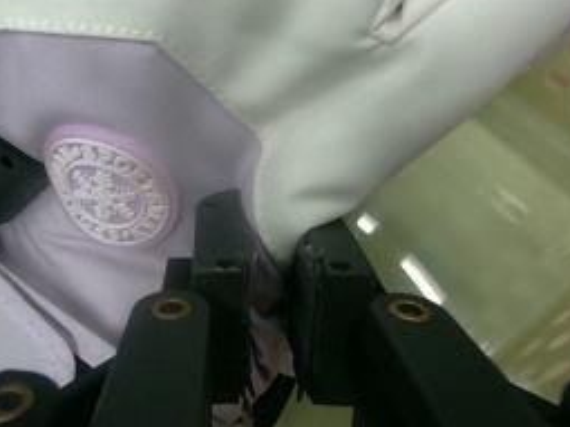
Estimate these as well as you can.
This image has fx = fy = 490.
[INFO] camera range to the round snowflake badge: 0.086 m.
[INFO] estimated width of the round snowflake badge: 0.026 m.
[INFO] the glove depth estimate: 0.086 m.
